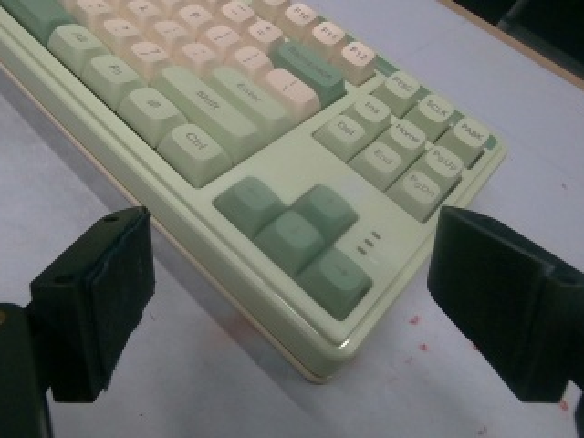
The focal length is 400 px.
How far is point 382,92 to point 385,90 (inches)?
0.1 inches
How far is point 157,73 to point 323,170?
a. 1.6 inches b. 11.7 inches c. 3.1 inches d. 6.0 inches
c
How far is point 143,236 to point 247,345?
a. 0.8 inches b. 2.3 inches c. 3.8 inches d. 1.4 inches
b
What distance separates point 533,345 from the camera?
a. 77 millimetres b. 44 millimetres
a
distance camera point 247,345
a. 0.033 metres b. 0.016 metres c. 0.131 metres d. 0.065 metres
c
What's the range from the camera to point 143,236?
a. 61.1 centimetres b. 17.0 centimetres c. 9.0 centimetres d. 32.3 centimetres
c
